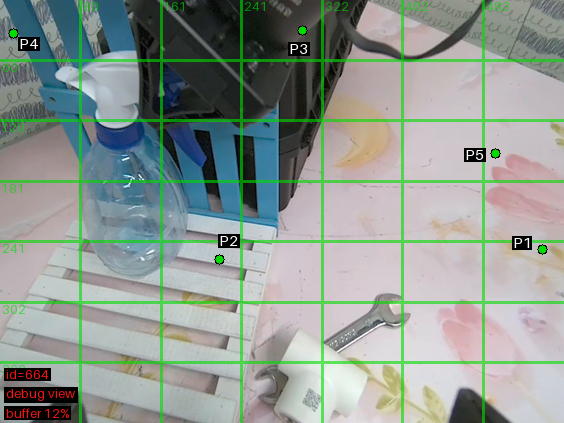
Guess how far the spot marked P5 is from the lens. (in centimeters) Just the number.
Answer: 49.1
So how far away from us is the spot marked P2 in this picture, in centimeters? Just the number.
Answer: 36.3
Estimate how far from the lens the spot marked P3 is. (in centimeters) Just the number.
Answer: 16.1
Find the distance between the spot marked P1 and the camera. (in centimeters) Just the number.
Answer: 39.8
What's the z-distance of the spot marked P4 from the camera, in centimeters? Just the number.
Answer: 45.4
